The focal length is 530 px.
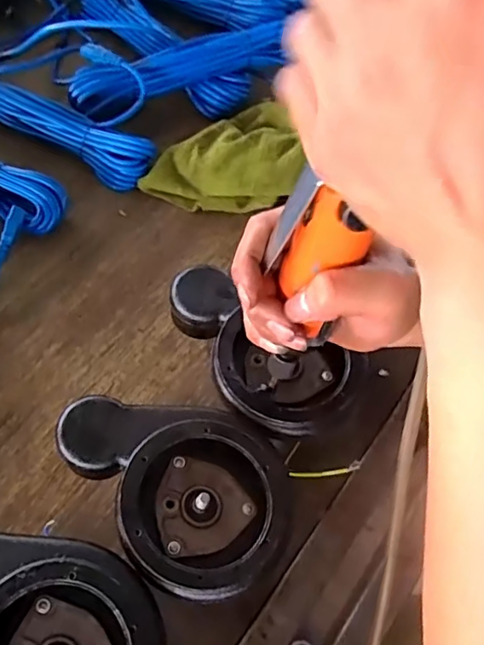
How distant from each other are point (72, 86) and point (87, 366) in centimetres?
43.9

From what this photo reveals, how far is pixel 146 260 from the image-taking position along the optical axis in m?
0.662

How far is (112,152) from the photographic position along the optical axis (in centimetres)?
70.2

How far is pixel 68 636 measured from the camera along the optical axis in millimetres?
302

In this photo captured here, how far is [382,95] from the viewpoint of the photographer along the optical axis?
0.575 ft

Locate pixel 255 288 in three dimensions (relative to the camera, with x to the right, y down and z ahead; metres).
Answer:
(0.006, -0.017, 0.279)

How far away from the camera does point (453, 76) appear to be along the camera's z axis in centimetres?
16.7

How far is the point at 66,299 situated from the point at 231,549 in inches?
15.22

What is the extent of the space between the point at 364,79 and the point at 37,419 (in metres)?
0.473

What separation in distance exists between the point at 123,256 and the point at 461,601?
22.04 inches

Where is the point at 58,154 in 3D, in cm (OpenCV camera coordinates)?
(-25.3, -22.8, 72.6)

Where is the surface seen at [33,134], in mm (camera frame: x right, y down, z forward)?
(-291, -260, 735)

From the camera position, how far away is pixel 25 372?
0.557 m

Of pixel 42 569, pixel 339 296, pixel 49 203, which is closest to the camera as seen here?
pixel 339 296

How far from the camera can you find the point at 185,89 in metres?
0.820

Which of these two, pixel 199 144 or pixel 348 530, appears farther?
pixel 199 144

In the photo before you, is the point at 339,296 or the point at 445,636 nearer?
the point at 445,636

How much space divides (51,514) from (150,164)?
1.520 ft

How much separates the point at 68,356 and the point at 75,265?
134 millimetres

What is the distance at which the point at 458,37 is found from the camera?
16.2cm

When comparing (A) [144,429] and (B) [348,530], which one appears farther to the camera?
(B) [348,530]

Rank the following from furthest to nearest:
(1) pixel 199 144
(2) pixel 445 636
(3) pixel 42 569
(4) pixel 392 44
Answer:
(1) pixel 199 144 → (3) pixel 42 569 → (2) pixel 445 636 → (4) pixel 392 44

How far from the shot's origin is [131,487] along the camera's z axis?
334mm
